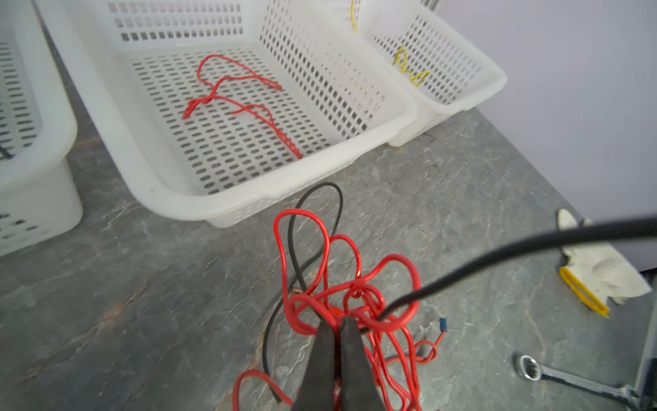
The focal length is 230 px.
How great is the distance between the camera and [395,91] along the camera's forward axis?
0.857ft

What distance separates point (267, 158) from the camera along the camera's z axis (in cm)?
28.3

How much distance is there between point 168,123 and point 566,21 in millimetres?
700

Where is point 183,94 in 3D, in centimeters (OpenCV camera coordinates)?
(-19.2, -12.9, 29.6)

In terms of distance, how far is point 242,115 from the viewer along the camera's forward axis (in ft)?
1.000

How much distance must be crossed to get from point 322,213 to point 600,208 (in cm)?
58.8

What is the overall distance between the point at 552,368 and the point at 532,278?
0.106m

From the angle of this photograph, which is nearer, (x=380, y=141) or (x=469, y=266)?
(x=469, y=266)

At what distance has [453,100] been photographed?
1.485 ft

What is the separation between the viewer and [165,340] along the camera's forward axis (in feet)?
0.584

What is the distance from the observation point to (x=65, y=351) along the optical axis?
16.0 cm

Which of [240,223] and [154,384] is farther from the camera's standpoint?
[240,223]

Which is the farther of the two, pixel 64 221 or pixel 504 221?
pixel 504 221

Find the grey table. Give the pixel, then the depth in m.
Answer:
(142, 284), 0.190 m

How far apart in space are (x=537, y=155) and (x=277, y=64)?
0.585 m

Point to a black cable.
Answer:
(498,252)

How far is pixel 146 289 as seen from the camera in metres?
0.190

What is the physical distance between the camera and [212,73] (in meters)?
0.327

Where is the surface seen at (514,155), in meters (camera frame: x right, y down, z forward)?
(0.378, -0.092, 0.483)
